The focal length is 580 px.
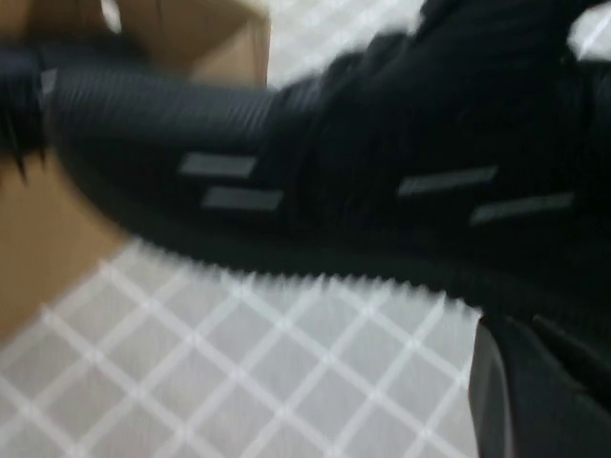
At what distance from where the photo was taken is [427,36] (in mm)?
149

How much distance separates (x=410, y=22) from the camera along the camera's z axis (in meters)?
0.606

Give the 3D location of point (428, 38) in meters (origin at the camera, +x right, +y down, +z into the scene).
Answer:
(0.032, -0.052, 0.149)

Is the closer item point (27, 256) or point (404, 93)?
point (404, 93)

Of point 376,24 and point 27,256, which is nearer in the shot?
point 27,256

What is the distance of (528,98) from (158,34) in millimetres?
399

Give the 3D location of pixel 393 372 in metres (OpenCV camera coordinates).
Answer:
(0.061, 0.088, 0.391)

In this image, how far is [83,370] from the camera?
36.4 centimetres

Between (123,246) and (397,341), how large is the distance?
0.204 m

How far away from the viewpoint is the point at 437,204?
0.163 m

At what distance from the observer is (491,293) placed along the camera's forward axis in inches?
7.16

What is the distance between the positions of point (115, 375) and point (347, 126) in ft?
0.883

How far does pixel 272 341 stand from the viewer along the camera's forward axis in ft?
1.283

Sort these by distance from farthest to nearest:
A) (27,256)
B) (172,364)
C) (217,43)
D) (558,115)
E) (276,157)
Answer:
(217,43) → (172,364) → (27,256) → (276,157) → (558,115)

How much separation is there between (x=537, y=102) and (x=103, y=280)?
32.6 cm

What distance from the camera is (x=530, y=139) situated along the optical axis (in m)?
0.150

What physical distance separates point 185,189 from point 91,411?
0.228 metres

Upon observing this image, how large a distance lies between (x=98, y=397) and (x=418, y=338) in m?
0.214

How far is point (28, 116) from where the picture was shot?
402 mm

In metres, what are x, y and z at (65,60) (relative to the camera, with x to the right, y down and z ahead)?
(-0.173, -0.133, 0.427)

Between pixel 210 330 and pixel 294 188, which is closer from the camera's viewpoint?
pixel 294 188

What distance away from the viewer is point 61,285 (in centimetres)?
38.0

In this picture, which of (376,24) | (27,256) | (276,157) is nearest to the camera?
(276,157)
